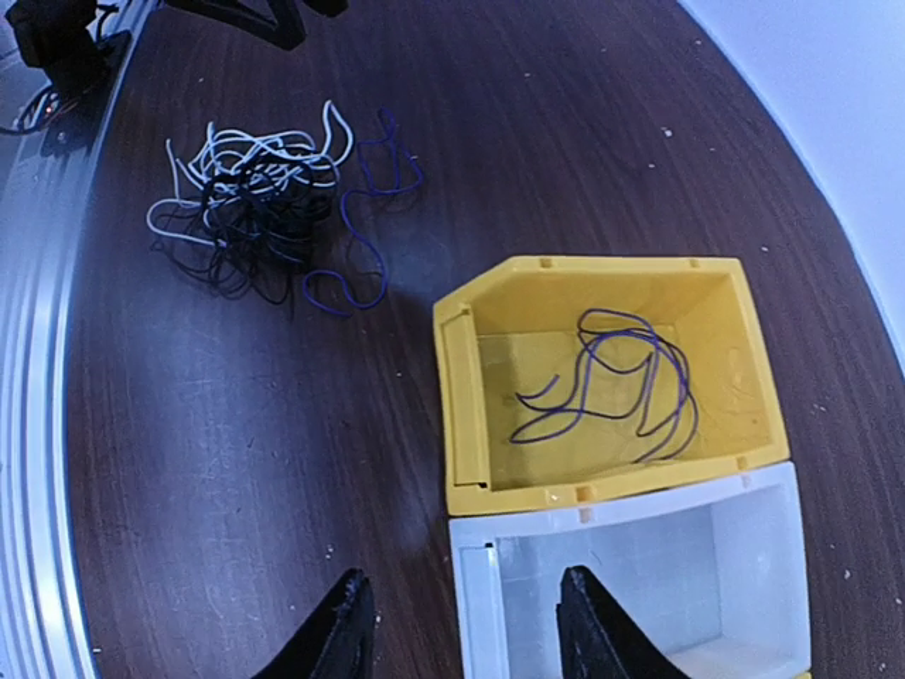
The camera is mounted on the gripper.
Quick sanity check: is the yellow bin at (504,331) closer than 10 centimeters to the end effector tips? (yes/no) no
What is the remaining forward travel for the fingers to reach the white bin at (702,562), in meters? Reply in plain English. The forward offset of the white bin at (702,562) from the gripper's fingertips along the gripper's axis is 0.116 meters.
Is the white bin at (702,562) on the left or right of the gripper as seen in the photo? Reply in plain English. Compared with the jaws, the white bin at (702,562) is off to the right.
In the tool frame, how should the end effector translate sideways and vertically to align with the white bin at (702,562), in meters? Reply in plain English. The alignment correction needed for the white bin at (702,562) in the end effector's frame is 0.153 meters right and 0.148 meters down.
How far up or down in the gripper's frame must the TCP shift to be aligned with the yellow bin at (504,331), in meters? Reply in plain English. In the gripper's frame, the vertical correction needed to align with the yellow bin at (504,331) is 0.030 meters down.
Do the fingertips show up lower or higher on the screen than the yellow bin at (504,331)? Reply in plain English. The fingertips are lower in the image.
